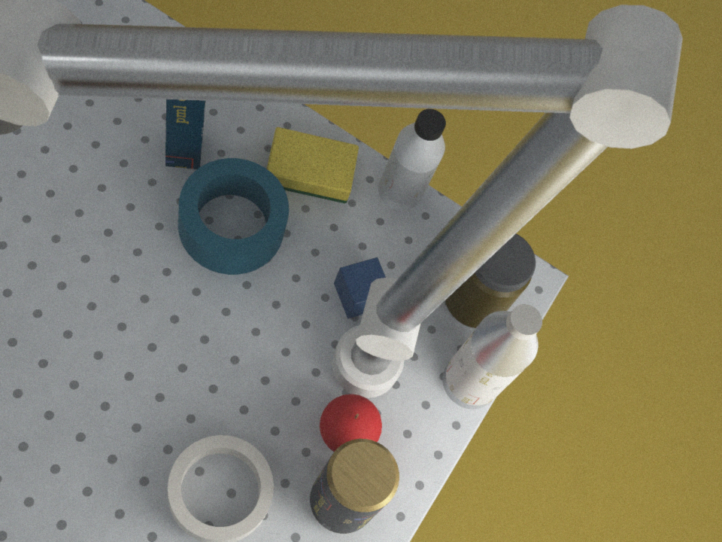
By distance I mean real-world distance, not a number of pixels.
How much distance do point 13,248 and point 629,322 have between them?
1213 millimetres

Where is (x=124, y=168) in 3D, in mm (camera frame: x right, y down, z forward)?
(-259, -112, 1139)

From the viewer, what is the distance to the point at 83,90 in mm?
604

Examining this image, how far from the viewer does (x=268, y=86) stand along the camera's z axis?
589 mm

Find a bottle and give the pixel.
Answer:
(492, 357)

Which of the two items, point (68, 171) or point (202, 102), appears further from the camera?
point (68, 171)

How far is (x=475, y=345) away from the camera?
99.2cm

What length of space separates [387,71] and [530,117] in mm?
1542

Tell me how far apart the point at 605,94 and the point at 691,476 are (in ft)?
4.67

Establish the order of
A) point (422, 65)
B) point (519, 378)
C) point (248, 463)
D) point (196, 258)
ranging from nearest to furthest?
point (422, 65)
point (248, 463)
point (196, 258)
point (519, 378)

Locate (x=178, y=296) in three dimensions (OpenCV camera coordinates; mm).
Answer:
(-191, 26, 1092)

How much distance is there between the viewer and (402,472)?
1060mm

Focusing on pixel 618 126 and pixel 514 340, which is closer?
pixel 618 126

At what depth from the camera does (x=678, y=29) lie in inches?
22.99

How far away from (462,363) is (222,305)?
0.853ft

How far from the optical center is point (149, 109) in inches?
46.21

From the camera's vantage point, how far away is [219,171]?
3.624 feet

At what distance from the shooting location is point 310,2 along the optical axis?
2.09 metres
